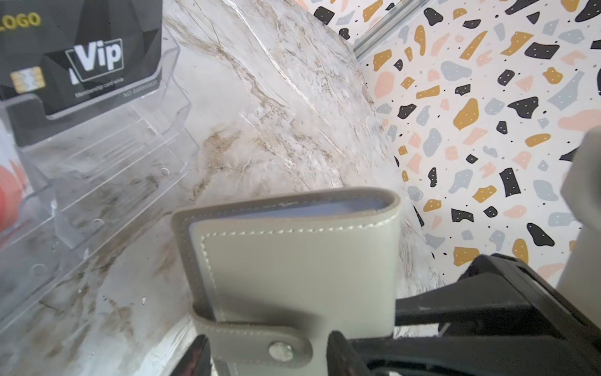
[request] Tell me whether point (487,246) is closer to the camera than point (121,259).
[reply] no
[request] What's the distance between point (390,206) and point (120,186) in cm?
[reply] 17.7
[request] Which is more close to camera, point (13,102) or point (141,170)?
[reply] point (13,102)
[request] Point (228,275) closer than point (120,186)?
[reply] yes
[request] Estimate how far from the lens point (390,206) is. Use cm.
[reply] 8.5
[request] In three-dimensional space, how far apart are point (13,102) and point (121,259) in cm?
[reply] 10.0
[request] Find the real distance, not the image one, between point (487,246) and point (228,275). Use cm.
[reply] 69.4
